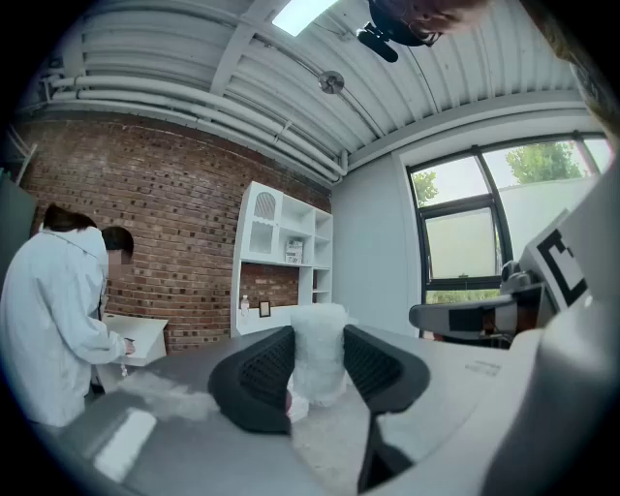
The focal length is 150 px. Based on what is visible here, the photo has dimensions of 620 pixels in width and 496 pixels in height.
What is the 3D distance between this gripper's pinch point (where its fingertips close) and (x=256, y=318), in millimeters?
1303

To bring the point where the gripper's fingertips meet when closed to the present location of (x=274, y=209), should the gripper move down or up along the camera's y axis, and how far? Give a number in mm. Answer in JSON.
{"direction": "up", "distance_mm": 417}

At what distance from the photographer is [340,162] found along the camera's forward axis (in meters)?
1.810

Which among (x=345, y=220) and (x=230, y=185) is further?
(x=345, y=220)

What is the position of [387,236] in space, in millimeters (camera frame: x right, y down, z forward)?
(777, -164, 1454)

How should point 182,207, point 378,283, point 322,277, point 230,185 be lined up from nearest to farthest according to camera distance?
point 182,207 < point 230,185 < point 378,283 < point 322,277

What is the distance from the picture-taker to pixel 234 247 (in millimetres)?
1199

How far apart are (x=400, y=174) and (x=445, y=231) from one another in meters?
0.808

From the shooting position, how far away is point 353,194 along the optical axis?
185.2cm

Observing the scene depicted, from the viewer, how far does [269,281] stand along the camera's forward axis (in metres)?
1.425

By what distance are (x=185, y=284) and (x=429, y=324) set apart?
1.415 metres

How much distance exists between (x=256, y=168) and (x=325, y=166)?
2.961 ft

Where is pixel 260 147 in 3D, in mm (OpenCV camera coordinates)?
(-629, -1200, 1404)

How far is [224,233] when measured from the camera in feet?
3.865

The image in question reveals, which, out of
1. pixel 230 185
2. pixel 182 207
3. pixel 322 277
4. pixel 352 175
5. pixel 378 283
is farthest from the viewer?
pixel 352 175

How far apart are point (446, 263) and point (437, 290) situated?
31.2cm

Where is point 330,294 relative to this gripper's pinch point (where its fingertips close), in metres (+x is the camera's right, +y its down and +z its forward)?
(0.166, 0.409, 1.455)

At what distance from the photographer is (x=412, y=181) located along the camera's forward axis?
1514 mm

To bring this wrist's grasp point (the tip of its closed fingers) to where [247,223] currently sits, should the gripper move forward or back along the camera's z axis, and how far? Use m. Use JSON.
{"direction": "forward", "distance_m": 0.920}

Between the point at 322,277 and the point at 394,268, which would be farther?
the point at 322,277

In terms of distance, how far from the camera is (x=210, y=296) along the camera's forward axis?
104.7 cm

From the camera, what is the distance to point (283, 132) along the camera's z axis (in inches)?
45.80

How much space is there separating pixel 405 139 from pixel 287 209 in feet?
5.133

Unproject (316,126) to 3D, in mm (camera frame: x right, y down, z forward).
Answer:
(16, -1531, 1448)

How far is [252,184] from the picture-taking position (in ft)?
3.519

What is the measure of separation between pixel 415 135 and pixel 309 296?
2080 millimetres

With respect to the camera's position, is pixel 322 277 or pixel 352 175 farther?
pixel 352 175
